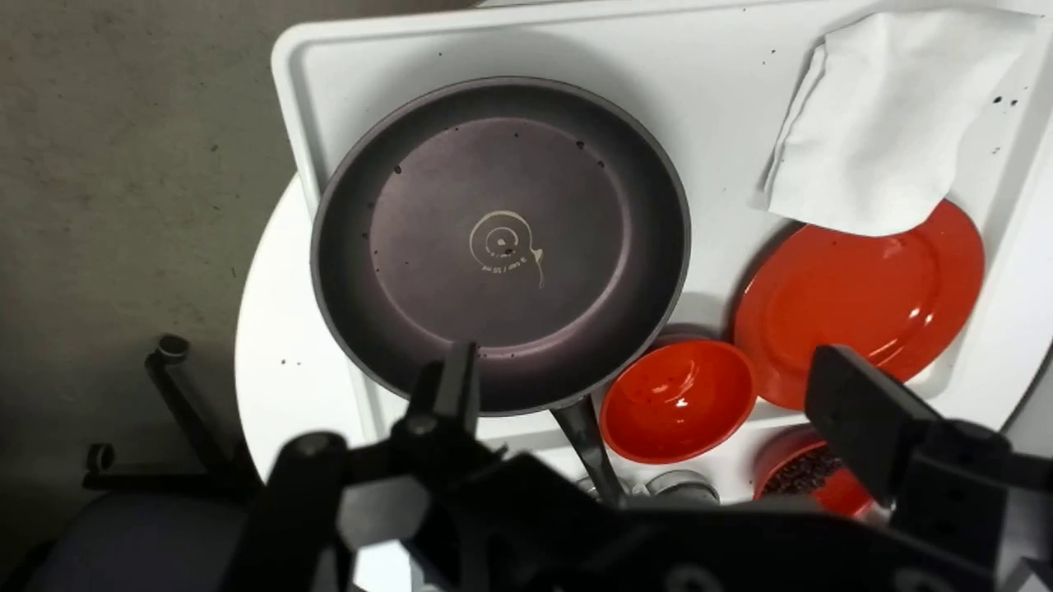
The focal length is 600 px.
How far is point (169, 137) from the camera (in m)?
1.175
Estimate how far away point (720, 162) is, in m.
0.539
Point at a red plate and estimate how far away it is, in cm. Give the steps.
Pixel: (865, 304)
Opposite edges: (732, 339), (984, 266)
Apparent size = sqrt((984 - 732)^2 + (339 - 266)^2) = 262 px
True size: about 26.9 cm
Distance = focal length * true size / apparent size = 600 * 26.9 / 262 = 61.6 cm
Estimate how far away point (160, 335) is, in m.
1.390
